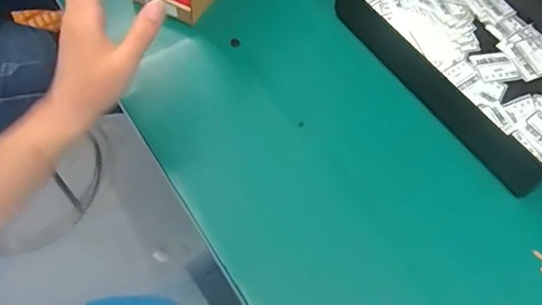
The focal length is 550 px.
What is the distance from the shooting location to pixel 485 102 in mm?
501

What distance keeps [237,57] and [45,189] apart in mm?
857

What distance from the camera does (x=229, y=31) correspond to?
0.55 metres

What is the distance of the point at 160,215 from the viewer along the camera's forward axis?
4.225ft

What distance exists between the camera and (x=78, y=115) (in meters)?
0.42

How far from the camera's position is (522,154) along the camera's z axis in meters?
0.46

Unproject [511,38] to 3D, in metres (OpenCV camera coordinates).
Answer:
(0.236, -0.114, 0.533)

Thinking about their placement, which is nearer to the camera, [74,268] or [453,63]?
[453,63]

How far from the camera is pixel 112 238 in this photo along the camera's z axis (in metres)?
1.27

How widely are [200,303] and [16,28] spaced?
0.49 m

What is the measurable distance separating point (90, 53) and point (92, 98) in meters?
0.04

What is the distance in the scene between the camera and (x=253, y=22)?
21.93 inches

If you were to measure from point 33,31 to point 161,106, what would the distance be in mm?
403

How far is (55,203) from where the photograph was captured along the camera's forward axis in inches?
49.23

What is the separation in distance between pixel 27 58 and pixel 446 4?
59.1 cm

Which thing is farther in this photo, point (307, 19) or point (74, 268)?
point (74, 268)

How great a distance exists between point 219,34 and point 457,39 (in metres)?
0.24

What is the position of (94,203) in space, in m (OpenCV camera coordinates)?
(-0.404, 0.110, 1.271)

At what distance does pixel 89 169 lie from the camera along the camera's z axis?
1264 millimetres

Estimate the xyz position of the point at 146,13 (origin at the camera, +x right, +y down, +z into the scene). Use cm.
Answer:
(-9.4, -10.5, 40.2)
